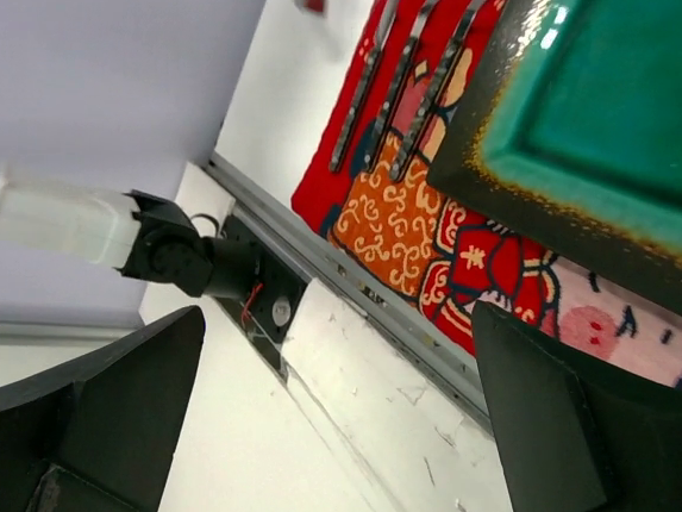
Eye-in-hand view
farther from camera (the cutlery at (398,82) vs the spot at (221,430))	the spot at (221,430)
